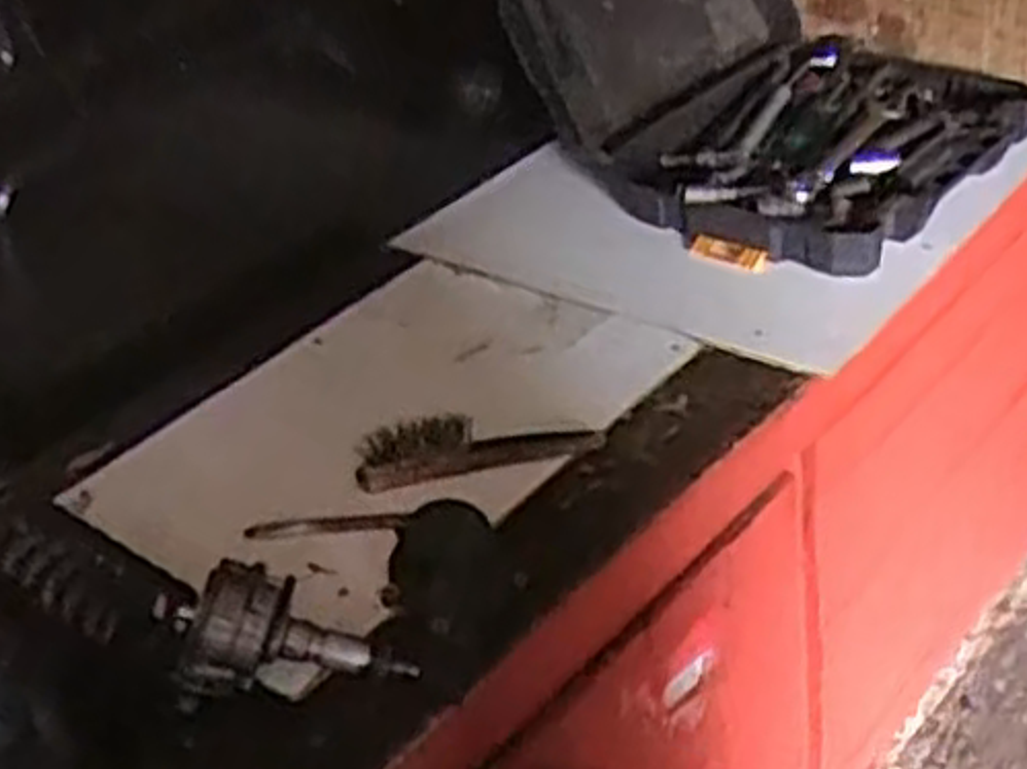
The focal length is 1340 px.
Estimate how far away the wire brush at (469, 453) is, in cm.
114.0
